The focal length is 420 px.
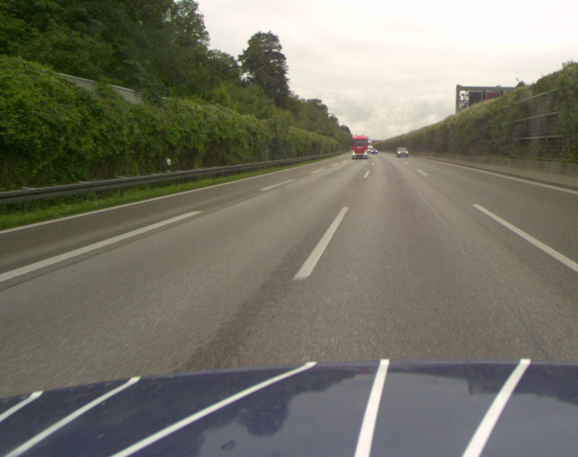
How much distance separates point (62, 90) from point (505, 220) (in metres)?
14.4

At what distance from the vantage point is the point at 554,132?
52.1ft

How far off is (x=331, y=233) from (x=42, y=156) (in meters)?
10.7

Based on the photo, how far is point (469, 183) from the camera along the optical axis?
16655mm

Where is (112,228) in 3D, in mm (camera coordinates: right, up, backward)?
(-3901, 129, -11115)

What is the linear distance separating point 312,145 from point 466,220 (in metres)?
58.2

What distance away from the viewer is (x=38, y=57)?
1582 cm

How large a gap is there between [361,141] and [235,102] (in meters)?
31.3

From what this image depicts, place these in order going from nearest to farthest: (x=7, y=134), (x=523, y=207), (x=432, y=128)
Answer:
(x=523, y=207) → (x=7, y=134) → (x=432, y=128)

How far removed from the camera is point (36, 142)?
1414cm

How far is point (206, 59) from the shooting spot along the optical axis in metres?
66.3

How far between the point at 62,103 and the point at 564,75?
18.5 meters

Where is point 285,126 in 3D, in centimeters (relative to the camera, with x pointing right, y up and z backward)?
(-5, 1154, -4716)

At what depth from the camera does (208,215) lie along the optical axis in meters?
12.1

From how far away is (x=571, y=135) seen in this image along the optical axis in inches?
539

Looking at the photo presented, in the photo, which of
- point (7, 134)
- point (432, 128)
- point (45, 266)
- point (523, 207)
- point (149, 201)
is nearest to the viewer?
point (45, 266)

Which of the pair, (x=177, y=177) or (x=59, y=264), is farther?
(x=177, y=177)

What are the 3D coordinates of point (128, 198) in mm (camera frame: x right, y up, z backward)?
(-5610, 1275, -17211)

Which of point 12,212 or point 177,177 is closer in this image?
point 12,212

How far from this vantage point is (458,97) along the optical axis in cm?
4072

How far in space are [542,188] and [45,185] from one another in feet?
56.0

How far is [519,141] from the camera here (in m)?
19.8
